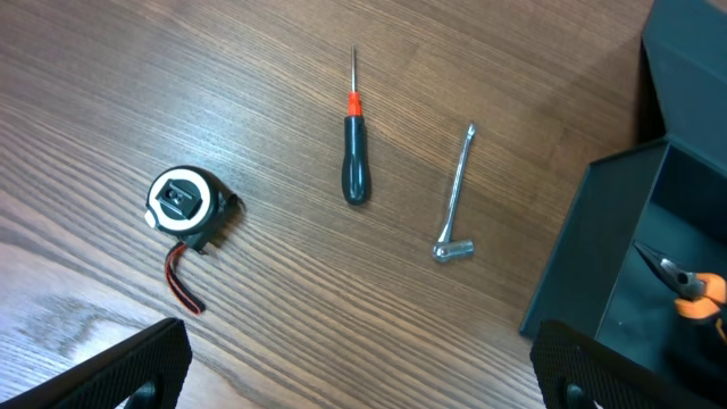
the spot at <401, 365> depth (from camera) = 309 mm.
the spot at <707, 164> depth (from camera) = 281 mm.
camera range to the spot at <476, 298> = 325 mm.
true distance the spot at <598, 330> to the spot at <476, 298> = 95 mm.
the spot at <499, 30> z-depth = 364 mm.
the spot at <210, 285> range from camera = 297 mm.
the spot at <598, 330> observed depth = 254 mm.
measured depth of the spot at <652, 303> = 346 mm.
